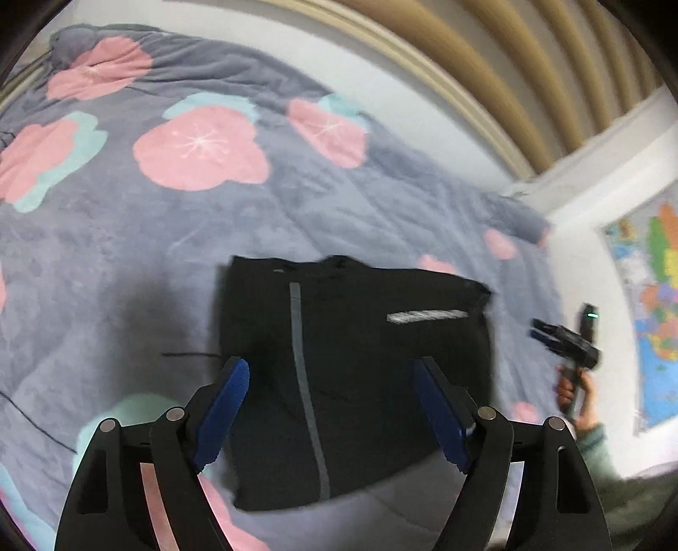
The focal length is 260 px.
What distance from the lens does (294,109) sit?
1.591ft

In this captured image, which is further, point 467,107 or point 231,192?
point 467,107

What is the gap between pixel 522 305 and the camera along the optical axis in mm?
703

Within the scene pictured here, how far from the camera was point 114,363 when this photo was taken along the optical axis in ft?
0.642

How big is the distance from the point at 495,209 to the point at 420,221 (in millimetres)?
466

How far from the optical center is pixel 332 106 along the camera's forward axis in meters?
0.553

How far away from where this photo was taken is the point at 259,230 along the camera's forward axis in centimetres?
35.9

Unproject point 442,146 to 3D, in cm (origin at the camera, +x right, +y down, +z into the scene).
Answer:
(36.8, -48.2, 73.9)

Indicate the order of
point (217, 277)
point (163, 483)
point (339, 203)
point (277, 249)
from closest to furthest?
1. point (163, 483)
2. point (217, 277)
3. point (277, 249)
4. point (339, 203)

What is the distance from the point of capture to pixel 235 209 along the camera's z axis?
13.57 inches

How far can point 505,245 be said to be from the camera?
780mm

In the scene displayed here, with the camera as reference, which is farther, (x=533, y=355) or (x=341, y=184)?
(x=533, y=355)

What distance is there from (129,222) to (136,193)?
1.85 inches

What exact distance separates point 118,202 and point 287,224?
0.258 metres

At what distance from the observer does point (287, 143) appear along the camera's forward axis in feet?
1.488

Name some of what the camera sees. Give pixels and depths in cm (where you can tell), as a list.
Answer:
- coloured map (653,297)
- black garment (356,373)
- grey blanket (170,237): 27.7 cm
- thin dark cord (187,354)

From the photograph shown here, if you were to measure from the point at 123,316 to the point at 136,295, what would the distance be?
0.030m

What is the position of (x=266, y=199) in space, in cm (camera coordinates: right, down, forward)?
(-10.5, -13.9, 38.4)
